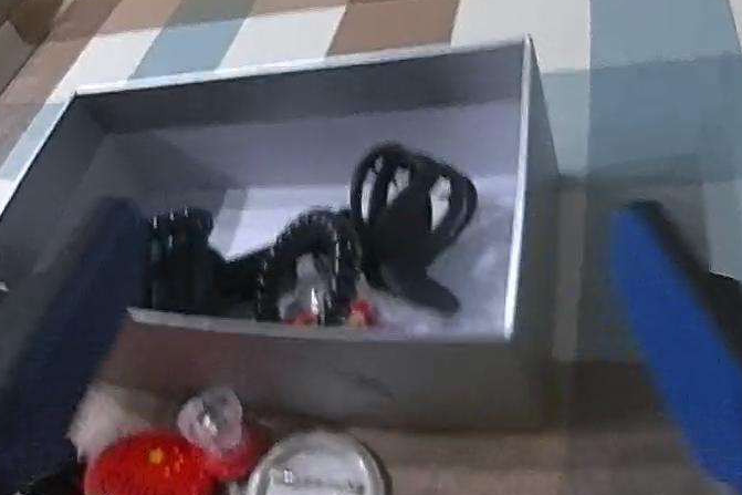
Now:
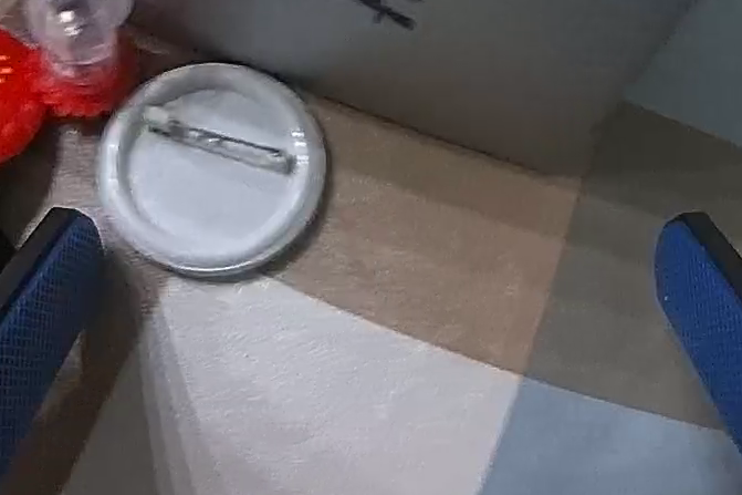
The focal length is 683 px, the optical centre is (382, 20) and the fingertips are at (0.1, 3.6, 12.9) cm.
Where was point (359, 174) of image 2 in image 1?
[407, 473]
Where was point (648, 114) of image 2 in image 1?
[611, 362]
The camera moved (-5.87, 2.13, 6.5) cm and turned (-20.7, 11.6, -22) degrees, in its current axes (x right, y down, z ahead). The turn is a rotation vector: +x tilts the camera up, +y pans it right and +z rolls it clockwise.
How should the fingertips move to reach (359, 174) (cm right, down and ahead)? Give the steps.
In image 1: (407, 473)
Lens distortion: too large to triangulate
Depth ~ 12.8 cm
Right of the camera = (x - centre x) * depth / focal length = (359 - 382) * 12.8 / 683 = -0.4 cm
Down from the camera = (y - centre y) * depth / focal length = (174 - 20) * 12.8 / 683 = 2.9 cm
Offset = (right, down, depth) - fingertips = (-0.4, 2.9, 12.8) - (0.1, 3.6, 12.9) = (-0.5, -0.7, -0.1) cm
Between the fingers? yes
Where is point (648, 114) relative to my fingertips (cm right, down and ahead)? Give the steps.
In image 1: (611, 362)
Lens distortion: large, but it mostly cancels out here
Corrected for the turn = (611, 362) rotated by (20.7, -11.6, 22) degrees = (370, 116)
Disparity in x = 370 - 648 = -278 px
Pixels from centre = 370 - 382 = -12 px
Depth = (focal length * move right - pixels from centre * move ahead) / disparity = (683 * (-5.87) - (-12) * 6.5) / (-278) = (-4009.21 - (-78)) / (-278) = -3931.21 / (-278) = 14.1 cm
Right of the camera ~ 5.8 cm
Down from the camera ~ 2.1 cm
Offset = (right, down, depth) - fingertips = (5.8, 2.1, 14.1) - (0.1, 3.6, 12.9) = (5.7, -1.5, 1.2) cm
Between the fingers? no
